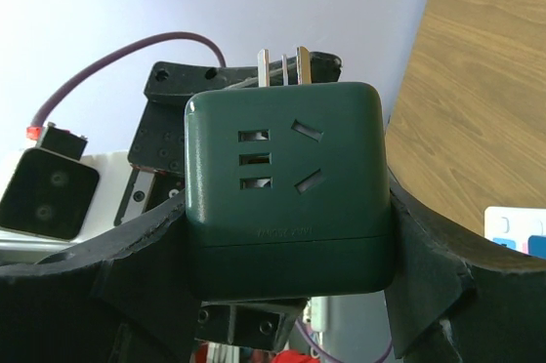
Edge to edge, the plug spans 5.2 cm.
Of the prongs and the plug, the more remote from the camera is the prongs.
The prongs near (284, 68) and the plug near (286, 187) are 6.6 cm apart.
